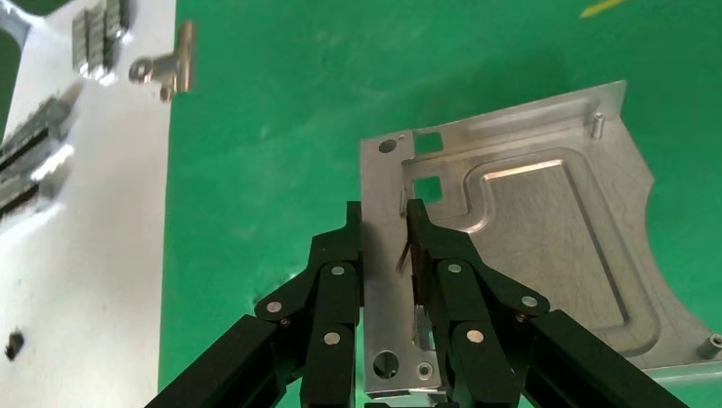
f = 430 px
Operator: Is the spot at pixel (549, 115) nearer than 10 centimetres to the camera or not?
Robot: No
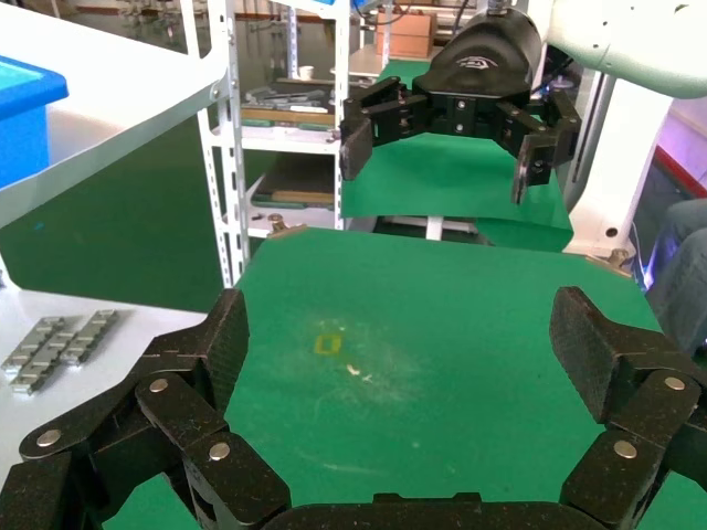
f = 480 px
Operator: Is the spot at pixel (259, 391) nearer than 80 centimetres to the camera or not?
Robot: Yes
